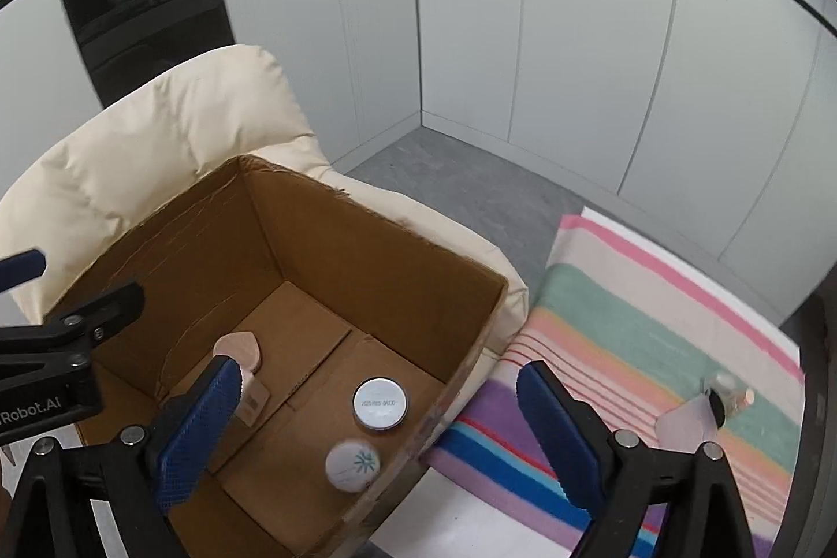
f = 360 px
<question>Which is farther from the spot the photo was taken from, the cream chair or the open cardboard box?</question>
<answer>It would be the cream chair.</answer>
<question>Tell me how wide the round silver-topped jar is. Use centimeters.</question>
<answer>Just about 5.4 centimetres.</answer>
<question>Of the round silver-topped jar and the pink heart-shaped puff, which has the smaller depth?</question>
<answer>The round silver-topped jar.</answer>
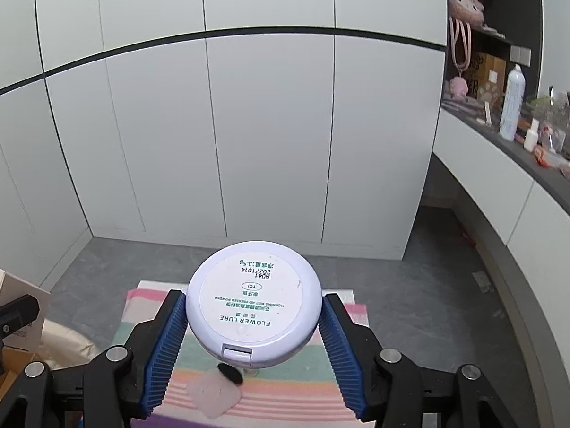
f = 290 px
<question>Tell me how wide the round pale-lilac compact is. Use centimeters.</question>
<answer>Just about 5.3 centimetres.</answer>
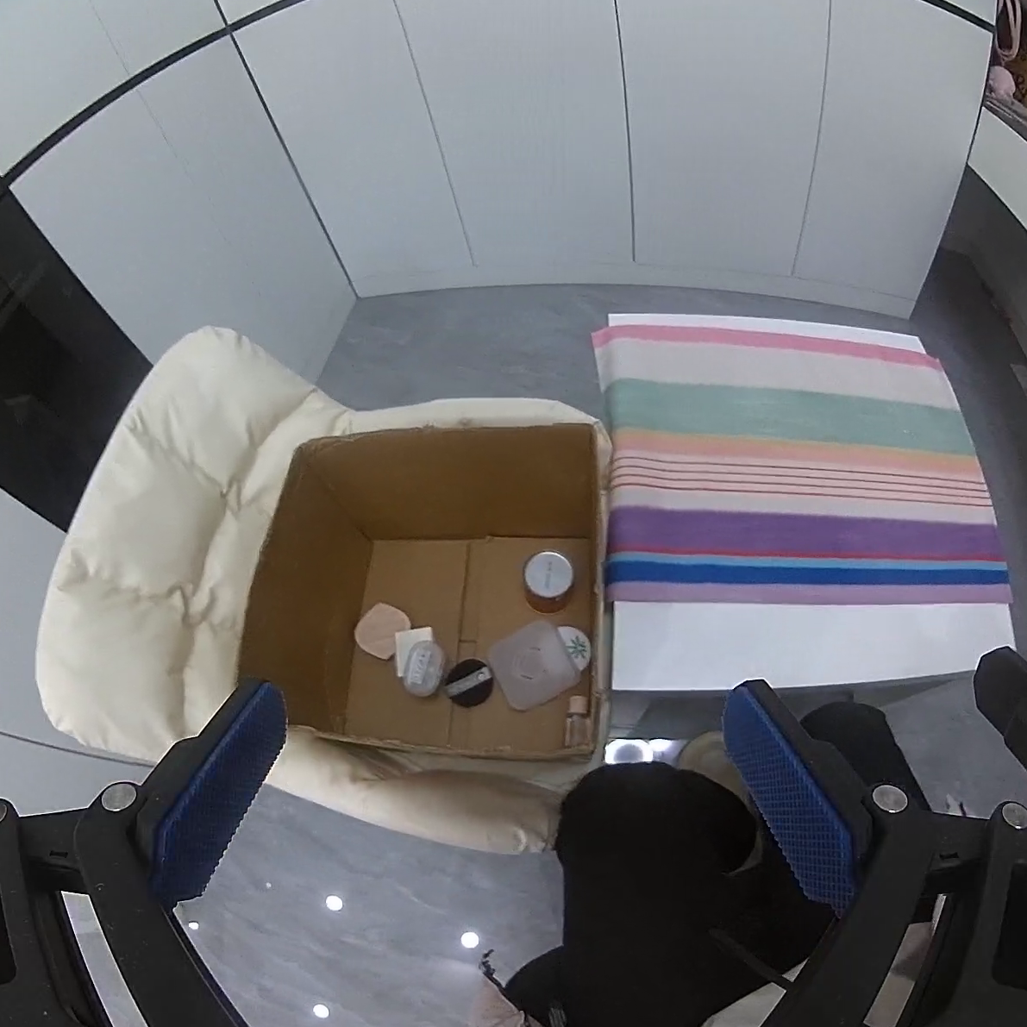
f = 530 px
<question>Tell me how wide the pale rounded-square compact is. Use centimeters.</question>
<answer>Just about 8.3 centimetres.</answer>
